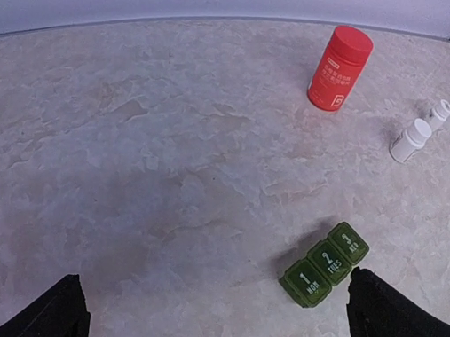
To get the smaller white bottle at (412, 138) more centred, should the arm rotate the camera a bit left?
=> no
Which vertical edge of the frame is the closest one to the smaller white bottle at (412, 138), right or left?
=> right
Would cropping away the right half of this picture keep the red bottle at (349, 49) in view?
=> no
